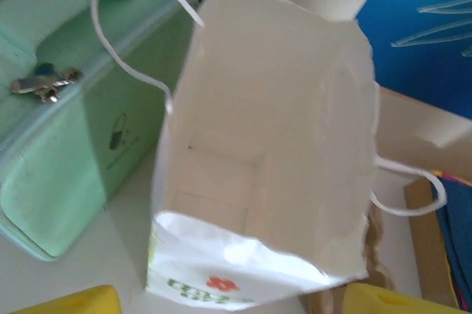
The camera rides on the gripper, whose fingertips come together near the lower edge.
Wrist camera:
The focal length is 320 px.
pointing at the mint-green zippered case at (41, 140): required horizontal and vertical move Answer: Left by 0.12m / up by 0.01m.
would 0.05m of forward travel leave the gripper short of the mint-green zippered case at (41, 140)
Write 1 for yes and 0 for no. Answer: 1
